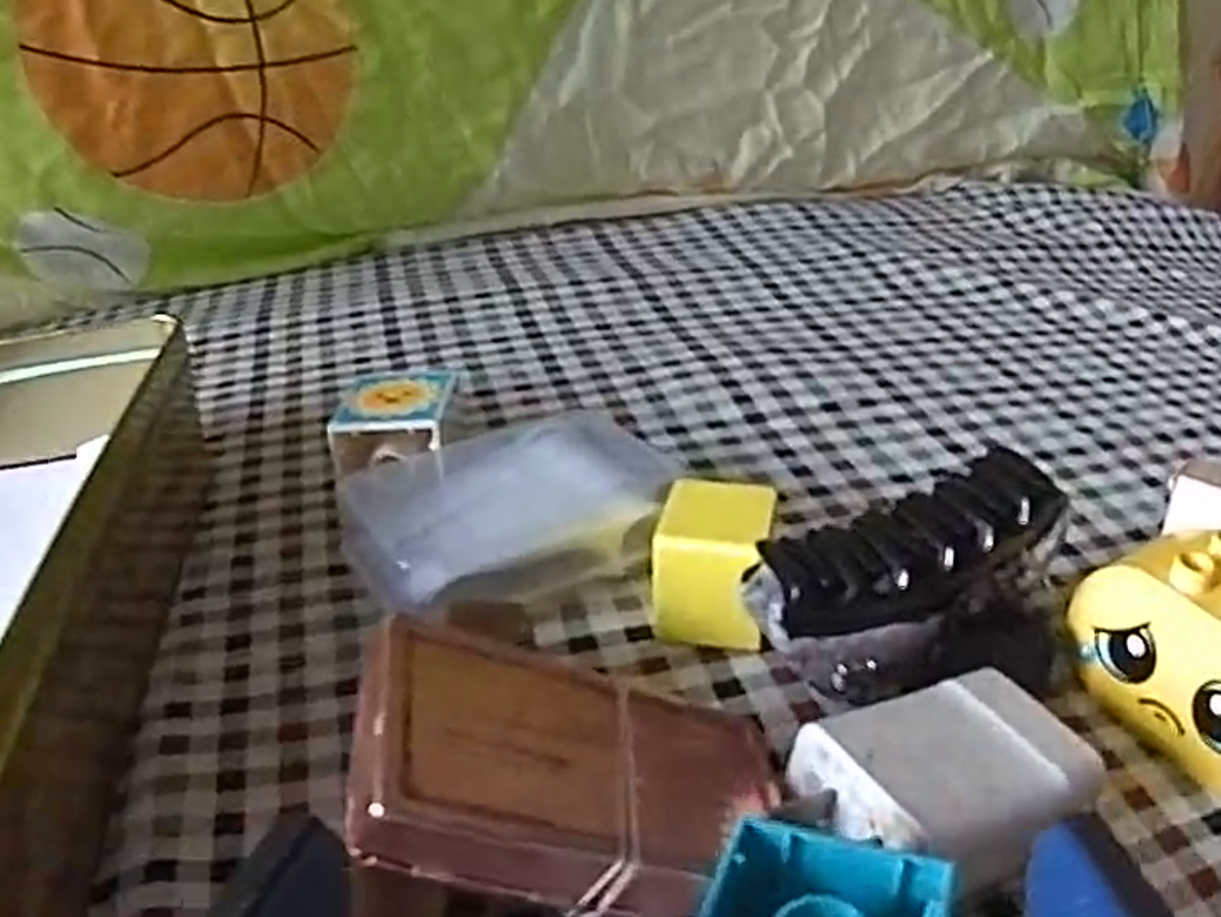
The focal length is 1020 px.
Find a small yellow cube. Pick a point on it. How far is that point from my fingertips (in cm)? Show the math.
Where the fingertips would meet: at (683, 822), depth ≈ 13.1 cm
Small yellow cube: at (711, 560), depth ≈ 22.0 cm
Ahead = object depth − fingertip depth = 22.0 − 13.1 = 8.9 cm
Right of the fingertips ≈ 0.6 cm
Down from the fingertips ≈ -3.4 cm
Total distance = √(ahead² + right² + down²) = √(8.9² + 0.6² + (-3.4)²) = 9.5 cm
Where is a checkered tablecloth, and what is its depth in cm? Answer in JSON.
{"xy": [1048, 351], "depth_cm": 39.3}
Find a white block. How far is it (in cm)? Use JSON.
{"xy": [949, 776], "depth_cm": 16.5}
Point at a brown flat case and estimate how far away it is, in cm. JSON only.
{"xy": [549, 768], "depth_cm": 15.2}
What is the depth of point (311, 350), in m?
0.39
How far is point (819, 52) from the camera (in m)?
0.50
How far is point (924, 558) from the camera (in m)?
0.20
